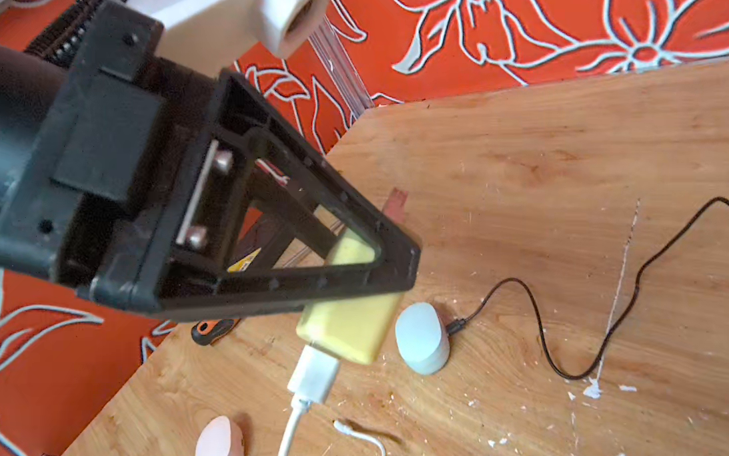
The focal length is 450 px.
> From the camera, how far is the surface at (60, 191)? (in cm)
It's 11.5 cm away.
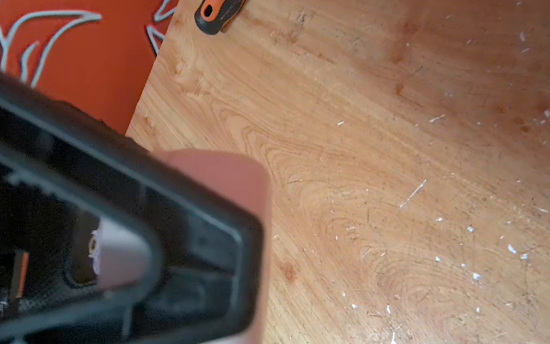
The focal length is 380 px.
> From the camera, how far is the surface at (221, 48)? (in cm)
It's 41.4 cm away.
